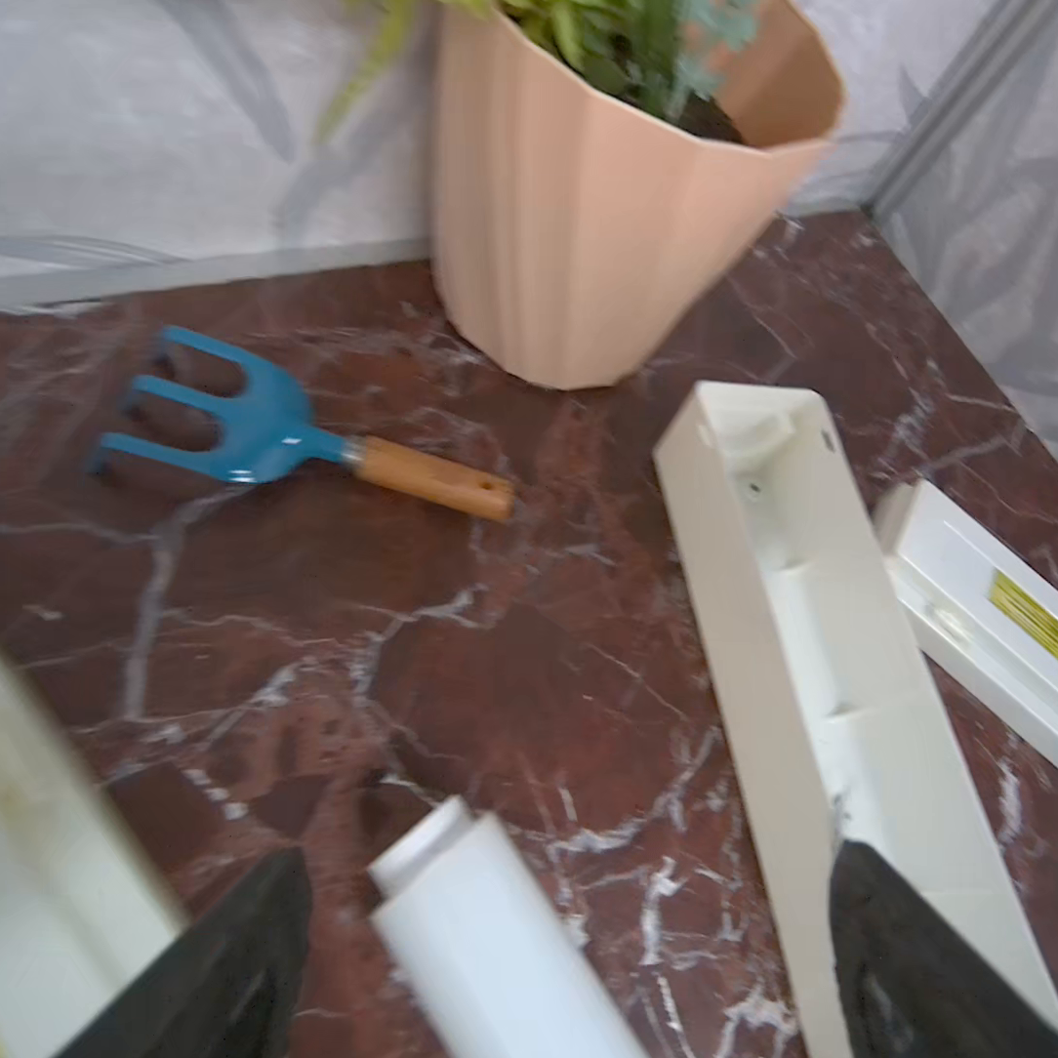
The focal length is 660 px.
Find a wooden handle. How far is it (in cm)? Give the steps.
Pixel: (428, 476)
Endpoints: (360, 456), (512, 504)
Apparent size = √((512 − 360)² + (504 − 456)²) = 159 px
Real size ≈ 8.0 cm
Distance from the camera = focal length × real size / apparent size = 660 × 8.0 / 159 = 33.2 cm
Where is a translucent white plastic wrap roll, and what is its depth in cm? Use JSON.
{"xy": [513, 996], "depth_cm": 22.7}
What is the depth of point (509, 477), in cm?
38.2
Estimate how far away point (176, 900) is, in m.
0.245
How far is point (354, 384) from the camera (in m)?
0.375
